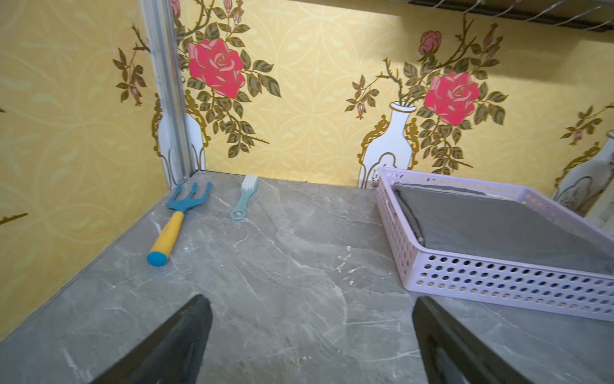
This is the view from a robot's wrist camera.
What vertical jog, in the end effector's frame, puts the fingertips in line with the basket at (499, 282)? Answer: down: 14.5 cm
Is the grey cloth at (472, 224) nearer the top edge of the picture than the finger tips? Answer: yes
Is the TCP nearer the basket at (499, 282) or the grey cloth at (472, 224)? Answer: basket
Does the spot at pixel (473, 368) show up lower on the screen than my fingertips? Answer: yes
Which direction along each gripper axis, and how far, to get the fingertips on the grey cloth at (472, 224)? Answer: right: 27.2 cm, down: 12.7 cm, forward: 22.8 cm
